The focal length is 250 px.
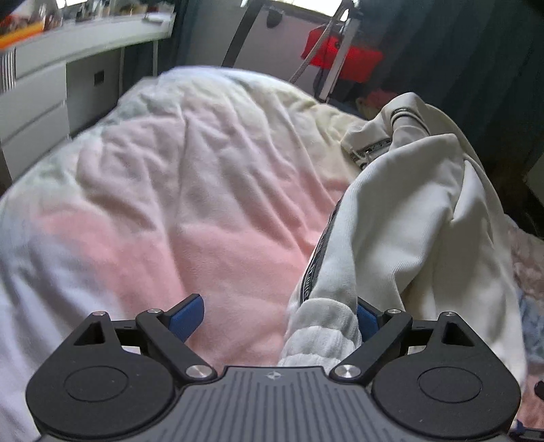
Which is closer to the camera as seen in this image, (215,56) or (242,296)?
(242,296)

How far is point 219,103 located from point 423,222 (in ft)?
1.044

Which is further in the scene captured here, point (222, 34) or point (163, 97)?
point (222, 34)

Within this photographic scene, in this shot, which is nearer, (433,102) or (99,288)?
(99,288)

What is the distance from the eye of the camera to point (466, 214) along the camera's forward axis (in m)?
0.257

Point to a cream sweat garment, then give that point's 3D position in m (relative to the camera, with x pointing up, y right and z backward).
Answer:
(408, 211), at (0.025, 0.143, -0.245)

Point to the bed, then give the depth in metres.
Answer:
[170, 190], 0.231 metres

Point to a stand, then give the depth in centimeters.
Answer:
[339,58], 85.6 centimeters

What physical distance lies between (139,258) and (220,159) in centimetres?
14.8

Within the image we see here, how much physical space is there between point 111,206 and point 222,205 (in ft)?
0.353

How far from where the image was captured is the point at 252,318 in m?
0.181

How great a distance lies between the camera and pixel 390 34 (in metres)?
1.032

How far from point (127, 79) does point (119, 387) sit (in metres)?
2.016

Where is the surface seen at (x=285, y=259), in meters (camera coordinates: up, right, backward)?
(-0.022, 0.010, -0.226)

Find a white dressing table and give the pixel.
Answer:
[51, 78]

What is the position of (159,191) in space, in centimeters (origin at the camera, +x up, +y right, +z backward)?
(4.2, -11.2, -22.6)

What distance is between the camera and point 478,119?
1159 millimetres

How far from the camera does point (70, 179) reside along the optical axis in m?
0.191

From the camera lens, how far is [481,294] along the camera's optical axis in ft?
0.767

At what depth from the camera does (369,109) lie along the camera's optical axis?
3.787 feet

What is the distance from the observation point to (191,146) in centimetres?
27.2
